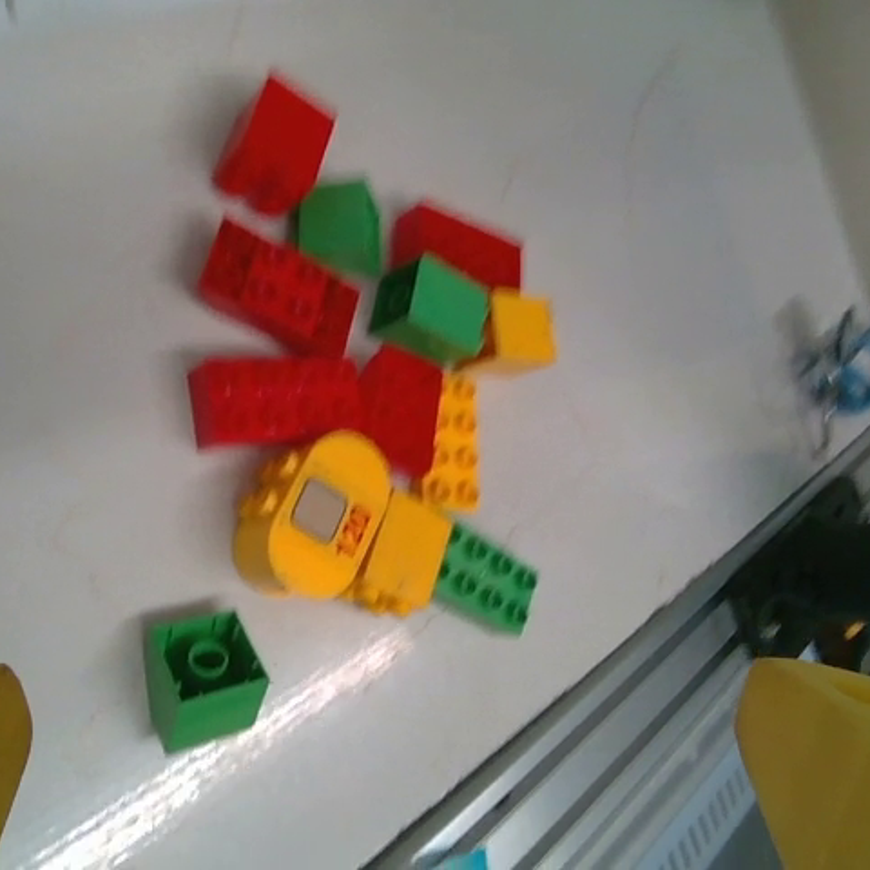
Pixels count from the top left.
[request] Which lateral direction should the end effector move to get clear of the square green brick @ <209, 680>?
[reply] right
[request] The gripper should steer clear of the red plastic brick @ <272, 154>. Does that mean moving down or up in the image?
[reply] down
[request] From the camera's view, is the red plastic brick @ <272, 154> to the left of my hand? Answer yes or no.
[reply] yes
[request] is the square green brick @ <209, 680> down or up from the red plastic brick @ <272, 154> in the photo? one word answer
[reply] down
